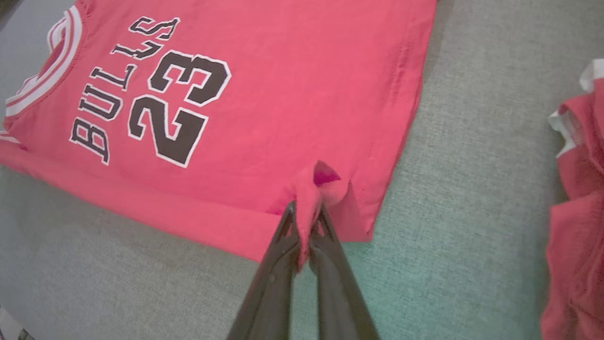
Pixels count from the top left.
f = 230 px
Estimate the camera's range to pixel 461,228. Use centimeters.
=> 13.1 centimeters
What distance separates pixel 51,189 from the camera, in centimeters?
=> 21.6 centimeters
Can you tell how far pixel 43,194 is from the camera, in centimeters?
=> 21.9 centimeters
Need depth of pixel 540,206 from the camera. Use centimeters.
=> 12.5 centimeters
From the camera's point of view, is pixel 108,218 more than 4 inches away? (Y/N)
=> Y
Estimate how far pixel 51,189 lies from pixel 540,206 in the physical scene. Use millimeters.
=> 390 millimeters
